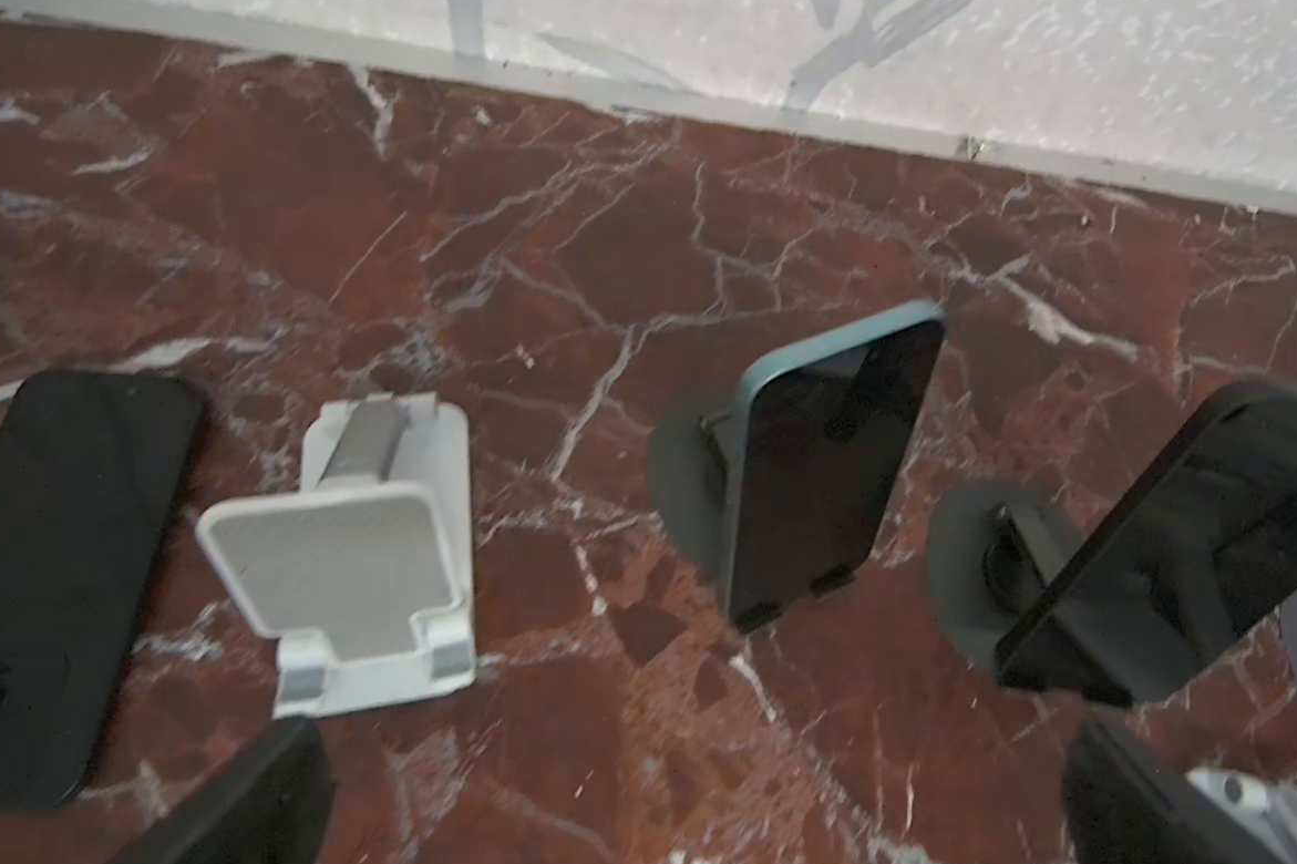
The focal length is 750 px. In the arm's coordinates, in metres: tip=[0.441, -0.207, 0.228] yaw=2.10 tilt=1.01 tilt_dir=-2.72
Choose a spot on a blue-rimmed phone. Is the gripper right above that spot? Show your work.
Blue-rimmed phone: pixel (814, 434)
Spot straight below the gripper: (589, 797)
Error right in the picture ≈ 0.058 m
Error up in the picture ≈ 0.091 m
Picture right, in the arm's axes = (cos(yaw), sin(yaw)) = (cos(2.10), sin(2.10)) = (-0.505, 0.863)
Picture up, in the arm's axes = (-sin(yaw), cos(yaw)) = (-0.863, -0.505)
Move = error right · picture right + error up · picture up = 0.058 · (-0.505, 0.863) + 0.091 · (-0.863, -0.505) = (-0.108, 0.004) m
Goal = tip + move = (0.441, -0.207) + (-0.108, 0.004) = (0.333, -0.203) m
Length of the move = √((-0.108)² + 0.004²) = 0.108 m
Lined up (within 0.02 m)? 0.108 ≥ 0.02, so no
